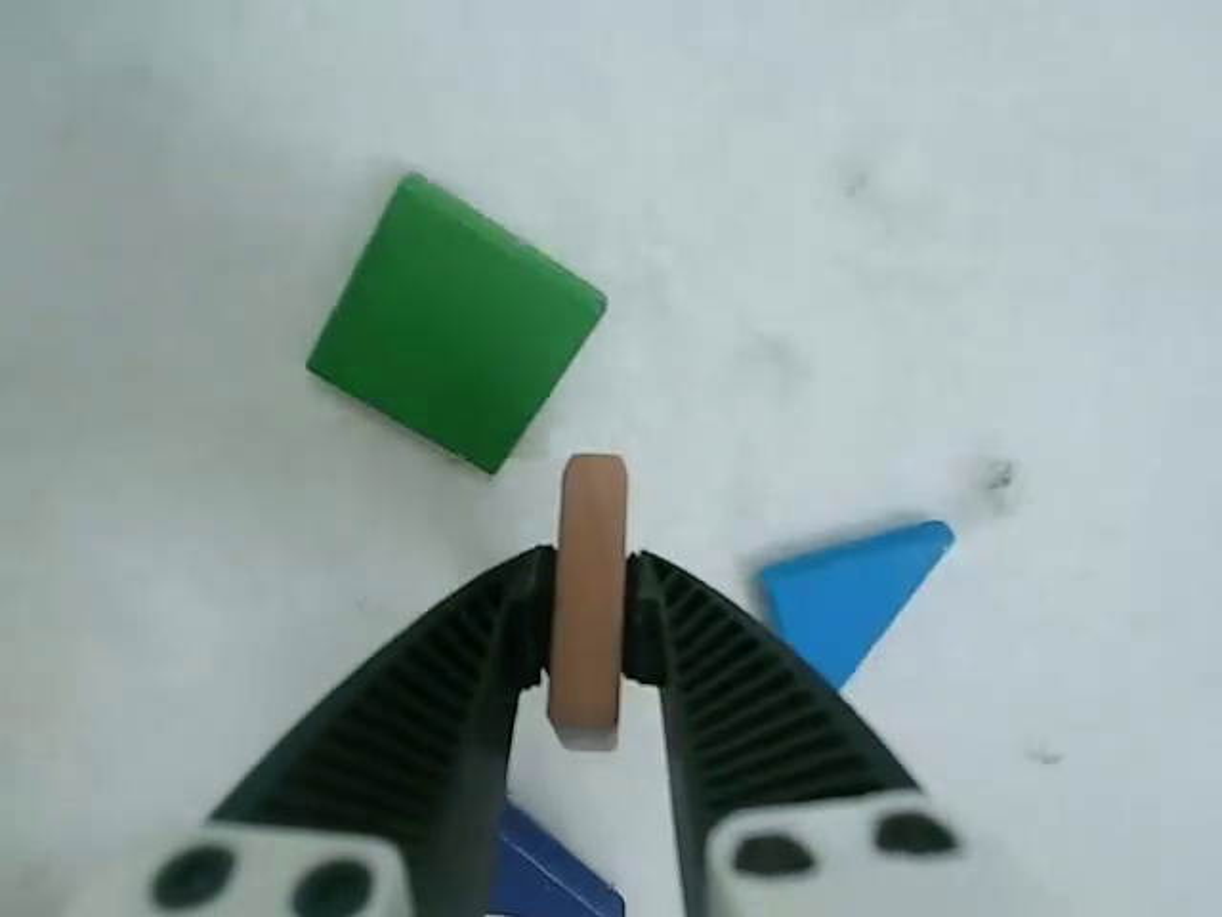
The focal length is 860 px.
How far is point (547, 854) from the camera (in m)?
0.191
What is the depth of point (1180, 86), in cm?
12.4
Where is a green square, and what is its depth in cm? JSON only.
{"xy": [455, 329], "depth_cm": 13.4}
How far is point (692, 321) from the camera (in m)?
0.142
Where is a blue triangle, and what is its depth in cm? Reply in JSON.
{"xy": [833, 597], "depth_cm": 15.7}
